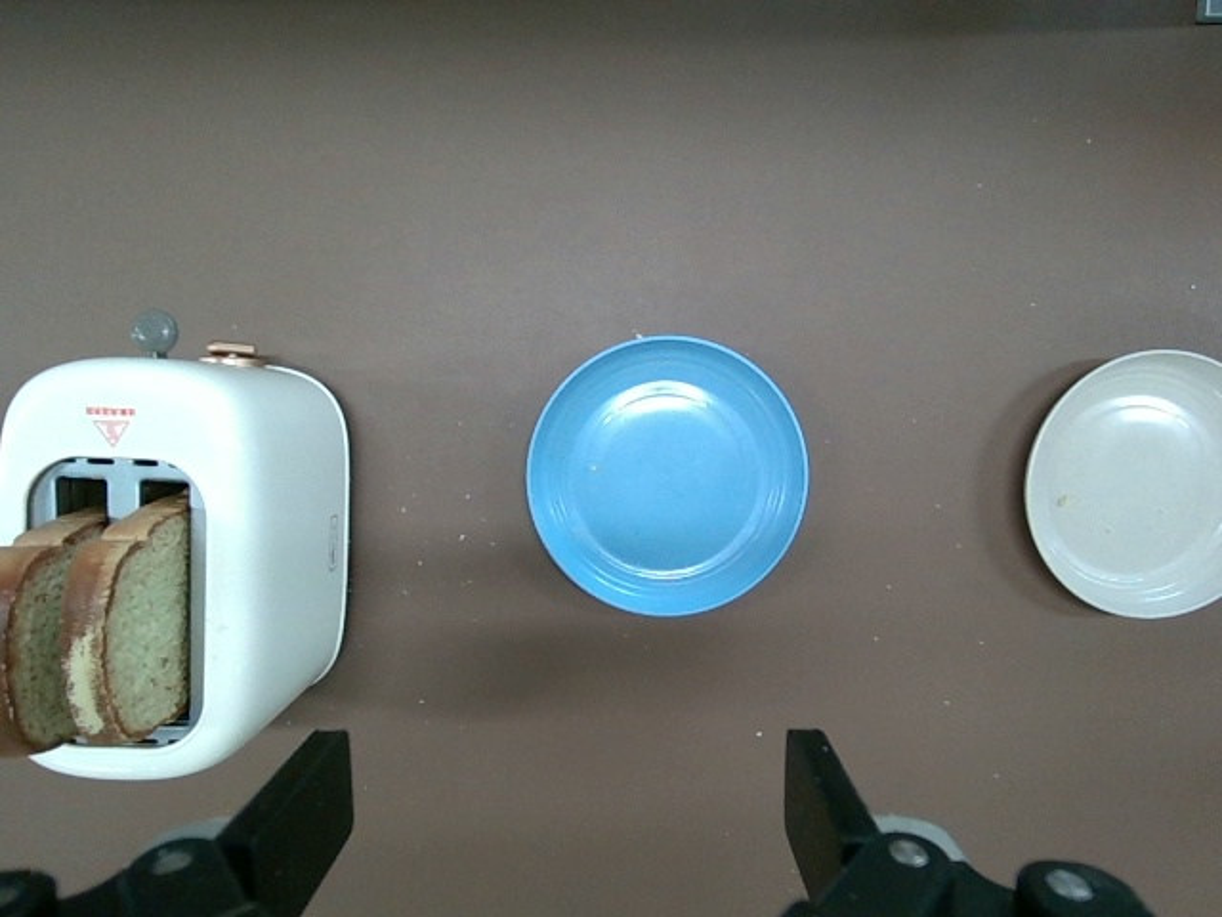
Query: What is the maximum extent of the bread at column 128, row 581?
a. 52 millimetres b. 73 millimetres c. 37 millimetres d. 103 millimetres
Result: d
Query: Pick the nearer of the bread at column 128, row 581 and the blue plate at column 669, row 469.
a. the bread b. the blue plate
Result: a
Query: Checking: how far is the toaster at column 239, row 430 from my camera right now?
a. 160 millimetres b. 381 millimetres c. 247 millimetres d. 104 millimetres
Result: b
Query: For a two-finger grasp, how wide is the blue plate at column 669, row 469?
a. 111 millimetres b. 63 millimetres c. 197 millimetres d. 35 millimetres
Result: c
